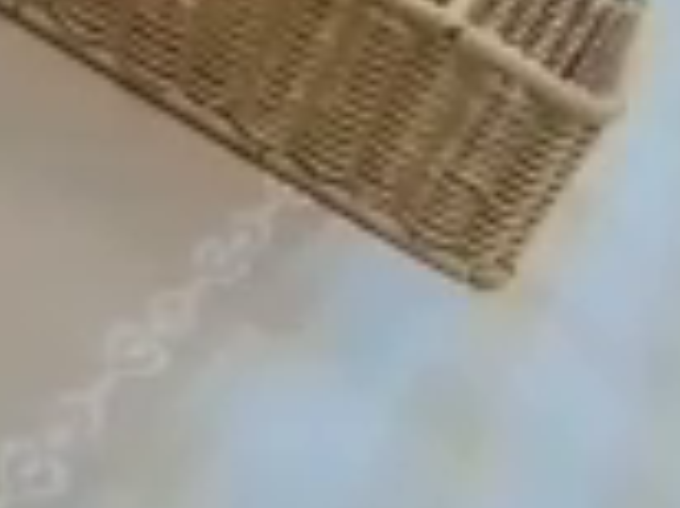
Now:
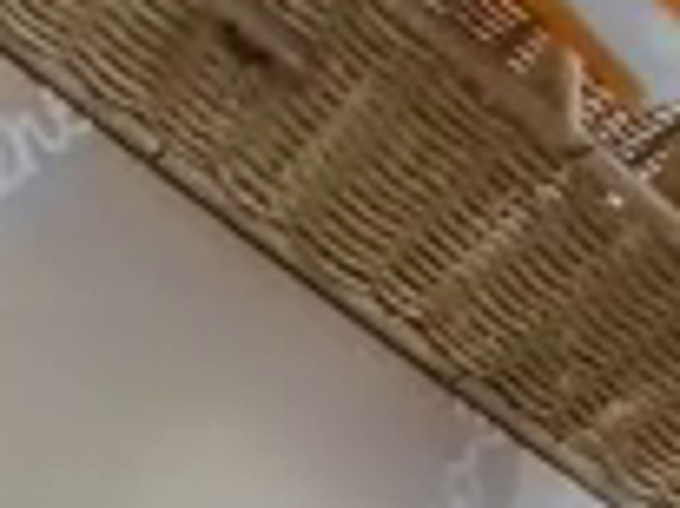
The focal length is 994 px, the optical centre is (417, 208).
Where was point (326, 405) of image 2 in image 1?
[128, 166]
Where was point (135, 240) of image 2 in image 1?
out of view
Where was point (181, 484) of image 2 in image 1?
out of view
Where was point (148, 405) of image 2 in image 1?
out of view
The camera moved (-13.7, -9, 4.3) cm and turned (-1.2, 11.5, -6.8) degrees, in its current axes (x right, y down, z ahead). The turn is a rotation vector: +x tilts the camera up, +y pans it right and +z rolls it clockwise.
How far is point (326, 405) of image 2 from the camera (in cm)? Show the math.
Match in image 1: (128, 166)
Lens distortion: small
With the camera's turn undone = (128, 166) rotated by (1.2, -11.5, 6.8) degrees = (-96, 91)
Disparity in x = -96 − 326 = -422 px
Pixels from centre = -96 − 417 = -513 px
Depth = (focal length × move right − pixels from centre × move ahead) ÷ disparity = (994 × (-13.7) − (-513) × 4.3) ÷ (-422) = (-13617.8 − (-2205.9)) ÷ (-422) = -11411.9 ÷ (-422) = 27.0 cm
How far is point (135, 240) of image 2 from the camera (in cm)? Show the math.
Match in image 1: out of view, so can't triangulate
Estimated depth ≈ 26.1 cm
